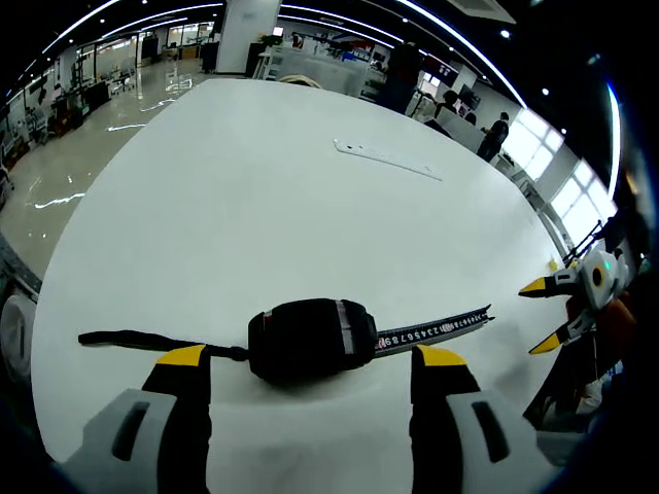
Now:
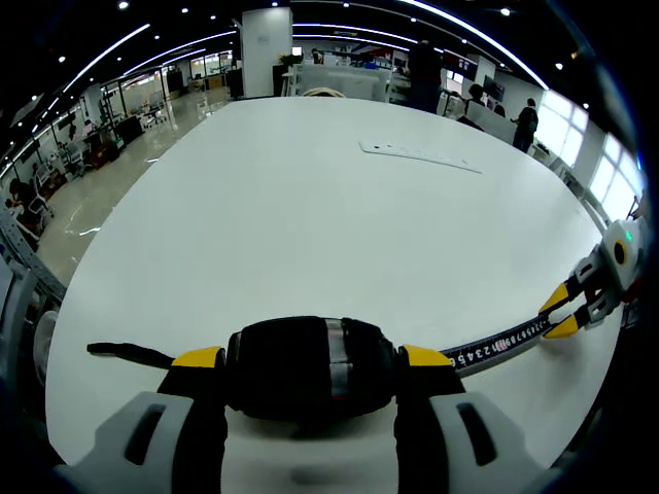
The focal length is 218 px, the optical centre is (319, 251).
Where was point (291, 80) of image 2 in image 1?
[267, 60]
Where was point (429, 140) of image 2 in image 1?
[398, 144]
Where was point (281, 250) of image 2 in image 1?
[269, 240]
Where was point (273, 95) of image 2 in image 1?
[245, 73]
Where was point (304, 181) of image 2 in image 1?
[285, 175]
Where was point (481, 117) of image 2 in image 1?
[450, 122]
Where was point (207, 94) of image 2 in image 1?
[178, 64]
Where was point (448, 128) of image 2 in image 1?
[418, 133]
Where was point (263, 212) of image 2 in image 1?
[249, 203]
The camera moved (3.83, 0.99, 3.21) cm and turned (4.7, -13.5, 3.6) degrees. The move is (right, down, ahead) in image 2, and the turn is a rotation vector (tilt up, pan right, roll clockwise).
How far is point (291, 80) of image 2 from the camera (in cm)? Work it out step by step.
Same point in image 1: (267, 60)
Lens distortion: too large to triangulate
Depth by eye: about 204.9 cm
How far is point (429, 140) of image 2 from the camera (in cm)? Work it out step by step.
Same point in image 1: (398, 144)
Lens distortion: too large to triangulate
Depth by eye: about 46.6 cm
